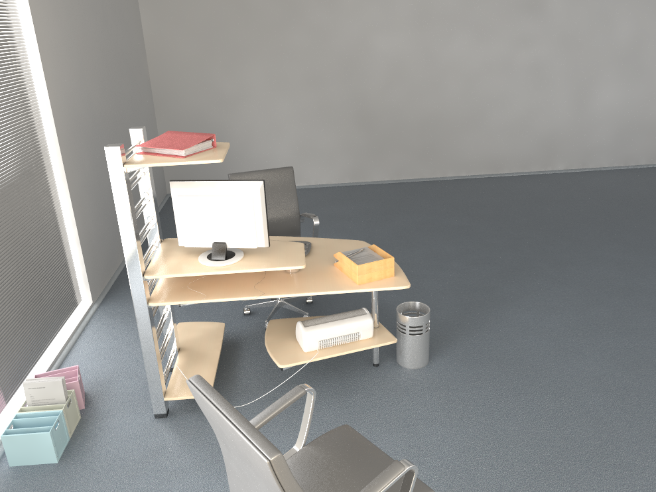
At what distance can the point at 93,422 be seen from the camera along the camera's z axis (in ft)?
11.0

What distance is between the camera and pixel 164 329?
3669mm

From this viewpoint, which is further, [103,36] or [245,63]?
[245,63]

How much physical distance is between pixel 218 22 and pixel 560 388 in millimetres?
5500

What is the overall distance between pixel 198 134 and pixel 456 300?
2431 millimetres

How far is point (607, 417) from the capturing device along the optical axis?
10.5 ft

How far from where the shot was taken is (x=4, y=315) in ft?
11.2

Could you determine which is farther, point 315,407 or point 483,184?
point 483,184

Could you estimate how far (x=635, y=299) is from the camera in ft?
14.5

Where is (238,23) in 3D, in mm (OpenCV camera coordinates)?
(-1046, -2599, 6852)

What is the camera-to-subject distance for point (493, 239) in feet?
18.6

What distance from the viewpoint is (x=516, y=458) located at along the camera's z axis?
9.63 feet

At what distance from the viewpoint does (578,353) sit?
3.78m

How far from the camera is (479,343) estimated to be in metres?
3.95

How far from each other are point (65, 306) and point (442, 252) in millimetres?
3193

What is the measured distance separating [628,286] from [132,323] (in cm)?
384

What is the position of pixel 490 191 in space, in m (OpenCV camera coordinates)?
(1.96, -0.65, 7.10)

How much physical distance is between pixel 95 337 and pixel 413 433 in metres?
2.43

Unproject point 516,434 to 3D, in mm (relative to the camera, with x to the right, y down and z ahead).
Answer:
(989, 990, 3097)

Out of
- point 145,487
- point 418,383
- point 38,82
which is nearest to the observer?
point 145,487

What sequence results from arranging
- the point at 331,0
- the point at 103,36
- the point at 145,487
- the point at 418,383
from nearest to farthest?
the point at 145,487 < the point at 418,383 < the point at 103,36 < the point at 331,0

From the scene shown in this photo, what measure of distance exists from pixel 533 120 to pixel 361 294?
164 inches
